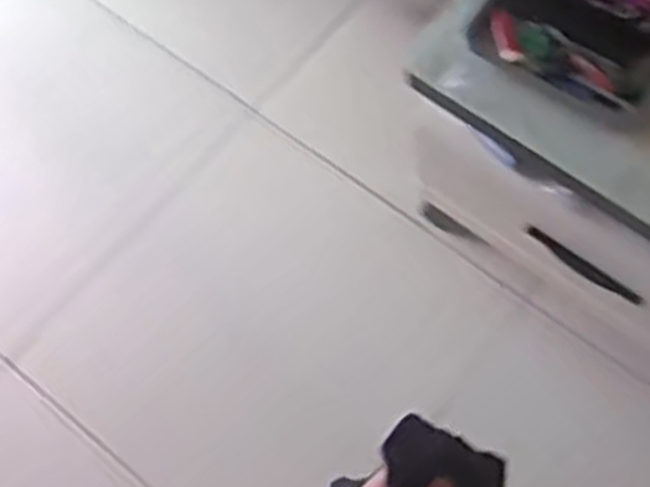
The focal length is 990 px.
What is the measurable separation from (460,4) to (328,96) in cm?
83.1

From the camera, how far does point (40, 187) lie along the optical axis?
93.08 inches

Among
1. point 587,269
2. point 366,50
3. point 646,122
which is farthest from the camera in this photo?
point 366,50

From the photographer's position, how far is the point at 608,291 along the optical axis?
1427 mm

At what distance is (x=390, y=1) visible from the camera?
1939 mm

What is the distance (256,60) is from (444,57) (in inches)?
55.89

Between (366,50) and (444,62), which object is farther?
(366,50)

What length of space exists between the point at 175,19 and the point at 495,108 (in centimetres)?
157.1

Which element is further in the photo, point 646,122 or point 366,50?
point 366,50

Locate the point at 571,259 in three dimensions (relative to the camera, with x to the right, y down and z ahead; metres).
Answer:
(0.359, 0.024, 1.430)

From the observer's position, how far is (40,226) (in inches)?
93.35

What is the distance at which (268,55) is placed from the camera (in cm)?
265.1

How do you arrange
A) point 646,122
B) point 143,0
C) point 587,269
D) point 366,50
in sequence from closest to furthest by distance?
point 646,122 → point 587,269 → point 366,50 → point 143,0

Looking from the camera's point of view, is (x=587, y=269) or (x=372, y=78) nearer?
(x=587, y=269)

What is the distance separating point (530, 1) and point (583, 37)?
90mm

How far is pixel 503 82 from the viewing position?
4.090 feet

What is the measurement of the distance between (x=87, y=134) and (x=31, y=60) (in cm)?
20.7

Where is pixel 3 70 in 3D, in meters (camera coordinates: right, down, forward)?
(-0.727, -0.394, 2.301)

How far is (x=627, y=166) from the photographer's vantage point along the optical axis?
1.218 m

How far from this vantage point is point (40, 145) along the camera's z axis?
7.746 feet

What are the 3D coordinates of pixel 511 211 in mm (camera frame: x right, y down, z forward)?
(276, -47, 1452)

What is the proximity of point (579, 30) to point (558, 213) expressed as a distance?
10.11 inches

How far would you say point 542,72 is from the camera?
50.29 inches
